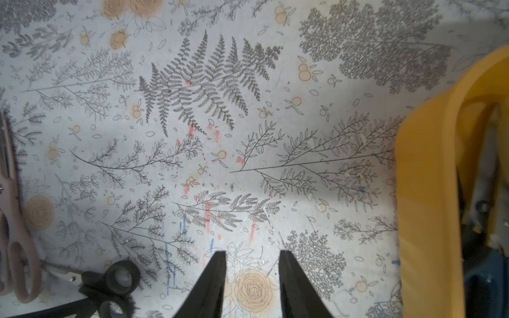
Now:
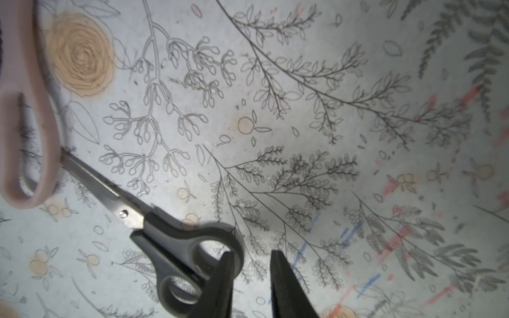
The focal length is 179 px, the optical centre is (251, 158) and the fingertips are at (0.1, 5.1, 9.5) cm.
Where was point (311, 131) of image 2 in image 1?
[138, 185]
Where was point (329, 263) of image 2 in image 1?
[183, 248]
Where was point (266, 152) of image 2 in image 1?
[125, 207]
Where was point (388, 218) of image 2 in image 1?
[195, 204]
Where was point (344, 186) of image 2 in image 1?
[166, 201]
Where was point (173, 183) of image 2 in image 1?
[93, 248]
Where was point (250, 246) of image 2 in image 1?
[141, 262]
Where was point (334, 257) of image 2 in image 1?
[183, 243]
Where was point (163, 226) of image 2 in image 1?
[94, 275]
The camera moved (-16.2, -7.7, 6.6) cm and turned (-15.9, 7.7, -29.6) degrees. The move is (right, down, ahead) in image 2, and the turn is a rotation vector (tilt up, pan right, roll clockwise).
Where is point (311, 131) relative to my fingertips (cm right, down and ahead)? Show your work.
Same point in image 1: (138, 185)
Lens distortion: small
With the camera's turn undone = (138, 185) rotated by (15.9, -7.7, 29.6) degrees = (111, 62)
Shift in x = 111 - 311 = -200 px
Pixels from centre = 111 - 251 = -140 px
Depth = (focal length · move right - pixels from centre · move ahead) / shift = (179 · (-16.2) - (-140) · 6.6) / (-200) = (-2899.8 - (-924)) / (-200) = -1975.8 / (-200) = 9.9 cm
Right of the camera = (x - centre x) · depth / focal length = (311 - 251) · 9.9 / 179 = 3.3 cm
Down from the camera = (y - centre y) · depth / focal length = (131 - 158) · 9.9 / 179 = -1.5 cm
Offset = (right, down, depth) - fingertips = (3.3, -1.5, 9.9) - (0.1, 5.1, 9.5) = (3.2, -6.6, 0.4) cm
Between the fingers? no
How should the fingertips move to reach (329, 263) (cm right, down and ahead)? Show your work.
Same point in image 1: (183, 248)
Lens distortion: small
With the camera's turn undone = (183, 248) rotated by (15.9, -7.7, 29.6) degrees = (136, 148)
Shift in x = 136 - 329 = -193 px
Pixels from centre = 136 - 251 = -115 px
Depth = (focal length · move right - pixels from centre · move ahead) / shift = (179 · (-16.2) - (-115) · 6.6) / (-193) = (-2899.8 - (-759)) / (-193) = -2140.8 / (-193) = 11.1 cm
Right of the camera ≈ 4.8 cm
Down from the camera ≈ 6.1 cm
Offset = (right, down, depth) - fingertips = (4.8, 6.1, 11.1) - (0.1, 5.1, 9.5) = (4.7, 1.0, 1.6) cm
Between the fingers? maybe
